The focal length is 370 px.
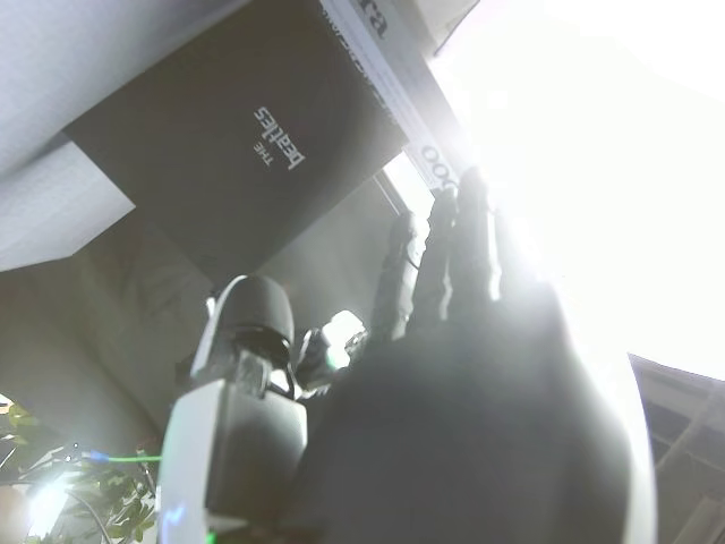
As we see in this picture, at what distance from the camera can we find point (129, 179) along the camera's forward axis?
0.23m

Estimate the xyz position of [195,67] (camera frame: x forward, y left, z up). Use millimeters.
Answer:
(226, 118, 136)

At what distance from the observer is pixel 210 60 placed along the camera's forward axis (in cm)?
22.7

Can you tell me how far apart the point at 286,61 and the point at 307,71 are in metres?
0.01

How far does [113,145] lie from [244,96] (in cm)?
8.4

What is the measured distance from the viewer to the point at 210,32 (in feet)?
0.74

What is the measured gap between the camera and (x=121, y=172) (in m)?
0.23

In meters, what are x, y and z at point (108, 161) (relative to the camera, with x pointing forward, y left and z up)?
(0.226, 0.171, 0.079)

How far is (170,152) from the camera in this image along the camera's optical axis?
9.12 inches

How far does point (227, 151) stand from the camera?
0.777 feet

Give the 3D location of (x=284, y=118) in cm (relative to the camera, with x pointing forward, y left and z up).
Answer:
(24.0, 6.6, 11.0)

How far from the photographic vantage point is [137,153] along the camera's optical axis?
229mm

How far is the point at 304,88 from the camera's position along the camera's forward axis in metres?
0.24

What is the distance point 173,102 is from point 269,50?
0.07 metres

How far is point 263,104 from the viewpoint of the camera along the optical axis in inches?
9.31
